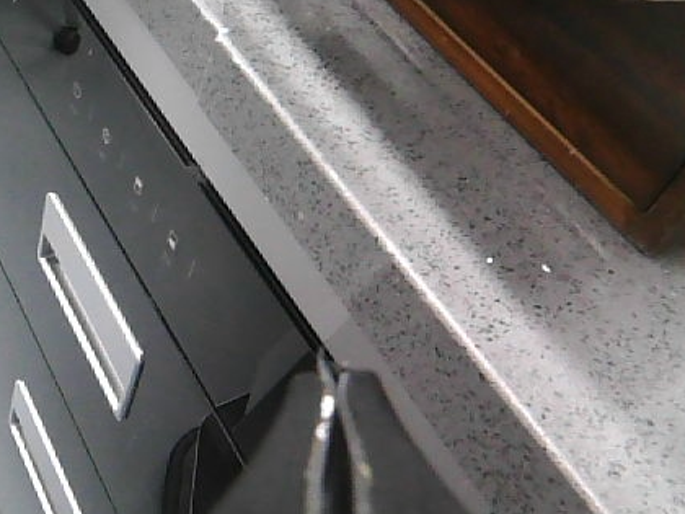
real distance the point at (157,118) to the point at (255,170) = 3.5 inches
the point at (121,61) depth from viewpoint = 16.4 inches
straight-line distance the point at (651,443) to the point at (418,421) = 2.9 inches
the point at (578,31) camera distance = 13.1 inches
the point at (405,354) camera range = 11.1 inches
